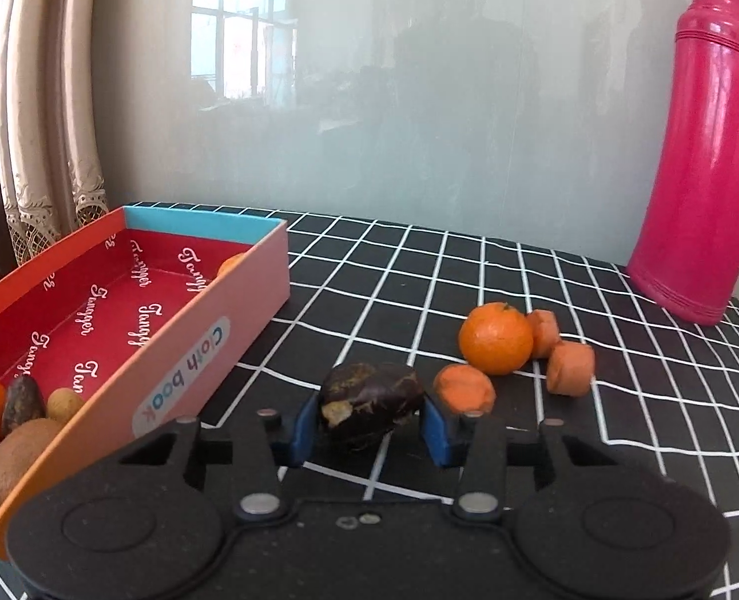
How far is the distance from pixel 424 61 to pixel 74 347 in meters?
0.420

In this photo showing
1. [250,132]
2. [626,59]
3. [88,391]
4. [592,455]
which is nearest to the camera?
[592,455]

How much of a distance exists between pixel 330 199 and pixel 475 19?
0.281m

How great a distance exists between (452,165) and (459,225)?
71 mm

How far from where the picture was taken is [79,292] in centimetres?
23.0

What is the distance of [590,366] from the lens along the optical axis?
0.572ft

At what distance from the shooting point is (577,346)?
0.606ft

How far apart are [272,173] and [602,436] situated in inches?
17.78

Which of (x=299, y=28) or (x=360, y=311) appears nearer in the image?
(x=360, y=311)

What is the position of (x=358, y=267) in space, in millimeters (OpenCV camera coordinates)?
(-9, -28, 312)

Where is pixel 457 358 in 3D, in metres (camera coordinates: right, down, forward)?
(0.054, 0.035, 0.220)

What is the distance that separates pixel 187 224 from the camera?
25.7 cm

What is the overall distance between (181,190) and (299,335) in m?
0.409

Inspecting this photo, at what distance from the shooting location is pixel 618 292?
0.302 m

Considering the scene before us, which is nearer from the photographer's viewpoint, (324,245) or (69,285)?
(69,285)

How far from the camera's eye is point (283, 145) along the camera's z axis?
42.7 cm

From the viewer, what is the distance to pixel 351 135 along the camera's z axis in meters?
0.401

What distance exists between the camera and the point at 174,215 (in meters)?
0.257

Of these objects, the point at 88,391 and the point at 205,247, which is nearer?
the point at 88,391

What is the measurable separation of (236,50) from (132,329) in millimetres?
376

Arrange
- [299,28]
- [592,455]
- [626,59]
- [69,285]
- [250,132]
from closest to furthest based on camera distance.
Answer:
[592,455] < [69,285] < [626,59] < [299,28] < [250,132]

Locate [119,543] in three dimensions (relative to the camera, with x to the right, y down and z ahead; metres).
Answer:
(-0.038, 0.037, 0.037)

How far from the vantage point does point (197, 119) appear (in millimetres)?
434
